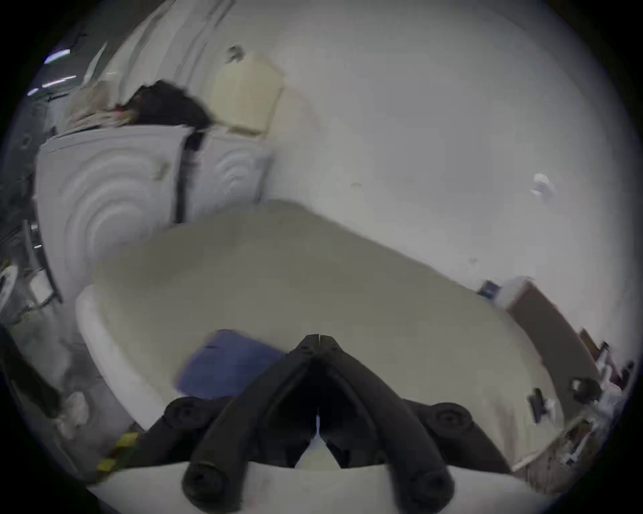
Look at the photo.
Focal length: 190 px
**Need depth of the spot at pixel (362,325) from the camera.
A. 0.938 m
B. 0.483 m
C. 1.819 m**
B.

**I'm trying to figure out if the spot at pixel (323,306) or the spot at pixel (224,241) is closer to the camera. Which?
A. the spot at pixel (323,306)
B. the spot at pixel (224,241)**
A.

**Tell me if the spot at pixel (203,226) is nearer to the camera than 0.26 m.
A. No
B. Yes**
A.

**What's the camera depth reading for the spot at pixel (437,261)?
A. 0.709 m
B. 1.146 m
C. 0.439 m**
B.

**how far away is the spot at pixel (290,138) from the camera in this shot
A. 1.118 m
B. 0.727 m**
A.

